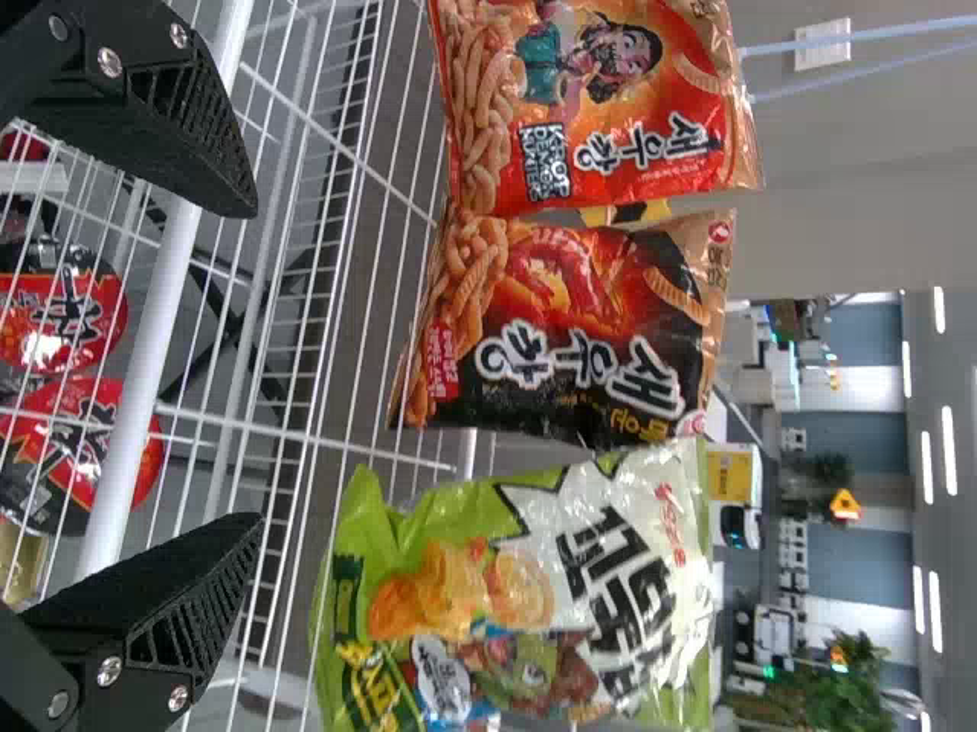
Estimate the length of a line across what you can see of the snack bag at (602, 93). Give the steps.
Physical size ≈ 19.6 cm
Edge pixels: (447, 110), (740, 78)
Size in pixels = sqrt((740 - 447)^2 + (110 - 78)^2) = 295 px
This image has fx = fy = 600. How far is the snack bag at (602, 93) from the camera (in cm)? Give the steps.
Depth = focal length * physical size / size in pixels = 600 * 19.6 / 295 = 39.9 cm
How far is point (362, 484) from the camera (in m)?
0.333
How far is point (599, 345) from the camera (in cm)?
36.5
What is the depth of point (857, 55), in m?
1.439
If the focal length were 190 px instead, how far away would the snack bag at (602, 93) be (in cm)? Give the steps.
Depth = focal length * physical size / size in pixels = 190 * 19.6 / 295 = 12.6 cm
